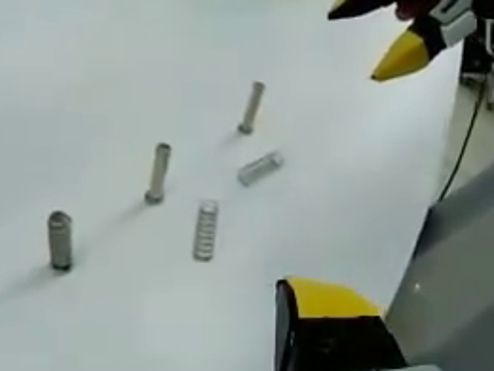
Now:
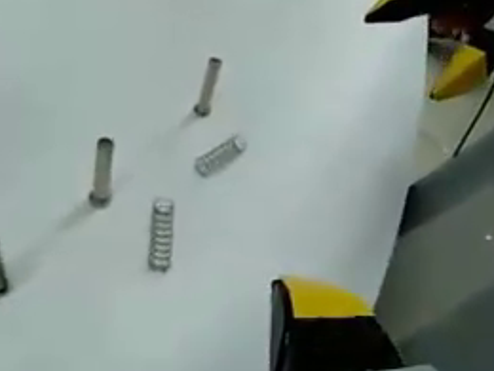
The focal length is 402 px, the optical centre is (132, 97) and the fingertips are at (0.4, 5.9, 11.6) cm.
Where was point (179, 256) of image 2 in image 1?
[221, 252]
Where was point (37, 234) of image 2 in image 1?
[98, 224]
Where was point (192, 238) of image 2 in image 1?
[234, 238]
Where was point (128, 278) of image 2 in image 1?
[175, 269]
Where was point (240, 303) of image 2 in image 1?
[263, 302]
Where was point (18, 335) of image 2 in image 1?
[75, 310]
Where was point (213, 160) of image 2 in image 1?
[254, 172]
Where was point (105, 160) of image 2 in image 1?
[162, 164]
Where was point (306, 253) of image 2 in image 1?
[331, 260]
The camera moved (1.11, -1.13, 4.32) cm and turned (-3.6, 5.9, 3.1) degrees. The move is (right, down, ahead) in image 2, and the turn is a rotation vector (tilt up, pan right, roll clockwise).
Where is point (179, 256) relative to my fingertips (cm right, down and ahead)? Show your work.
Match in image 1: (221, 252)
Lens distortion: noticeable, but triangulation still works here
With the camera's turn undone = (221, 252) rotated by (3.6, -5.9, -3.1) degrees = (184, 217)
Parallax in y = 217 - 256 = -39 px
Pixels from centre = 217 - 97 = 120 px
Depth = (focal length * move down - pixels from centre * move ahead) / parallax = (402 * (-1.13) - 120 * 4.32) / (-39) = (-454.26 - 518.4) / (-39) = -972.66 / (-39) = 24.9 cm
Right of the camera: about 3.1 cm
Down from the camera: about 10.4 cm
From the fingertips = (right, down, depth) - fingertips = (3.1, 10.4, 24.9) - (0.4, 5.9, 11.6) = (2.7, 4.5, 13.3) cm
Is that point where the fingertips would close? no
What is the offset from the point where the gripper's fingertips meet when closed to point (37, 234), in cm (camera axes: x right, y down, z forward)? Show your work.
Match in image 1: (98, 224)
Lens distortion: too large to triangulate
Depth by eye: about 25.6 cm
Right of the camera: about -6.5 cm
Down from the camera: about 9.3 cm
From the fingertips = (right, down, depth) - fingertips = (-6.5, 9.3, 25.6) - (0.4, 5.9, 11.6) = (-6.9, 3.4, 14.0) cm
Is that point where the fingertips would close? no
